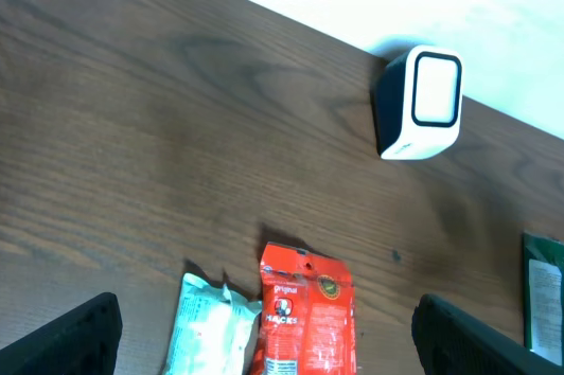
Query: Suppose a hand passes sideways just in front of the lens, blocking the larger red snack packet seen at 305,351 earlier than the green packet seen at 215,311. From which side, right or left, did it enter?
Result: right
Query: If the green packet seen at 215,311 is going to bump into the larger red snack packet seen at 305,351 by moving sideways, it has to move which way in the picture, right or left?
Result: right
